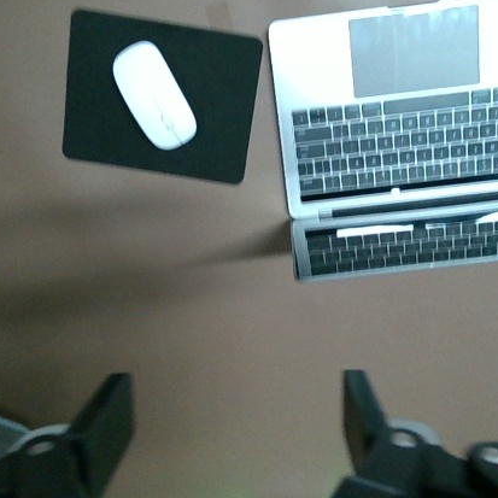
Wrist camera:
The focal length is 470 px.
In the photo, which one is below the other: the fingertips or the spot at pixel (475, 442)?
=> the spot at pixel (475, 442)
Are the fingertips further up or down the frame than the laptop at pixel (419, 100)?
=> down
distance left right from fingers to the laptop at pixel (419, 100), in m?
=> right 0.172 m
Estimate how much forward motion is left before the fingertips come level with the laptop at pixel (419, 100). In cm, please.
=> 35.2 cm
